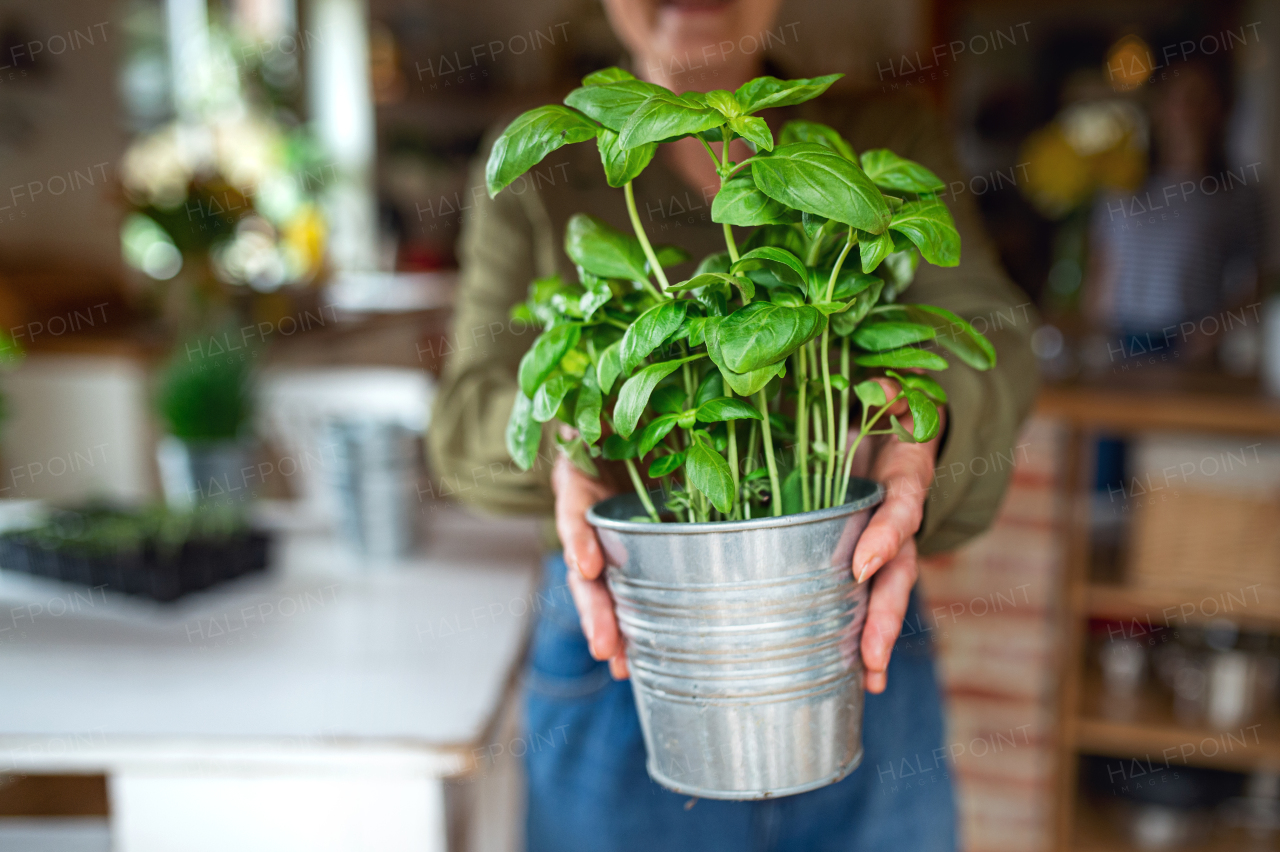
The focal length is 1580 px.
Prompt: what is distance of the olive green jacket to the camera
Response: 1.092 meters

Prompt: Does the potted herb plant at (737,416) have a width larger than 0.1 meters? Yes or no?
Response: Yes

Prompt: wondering how long the potted herb plant at (737,416) is
Response: 0.350 meters

Prompt: How wide must the gripper open to fit around the galvanized metal bucket at (743,644)?
Response: 0.138 meters

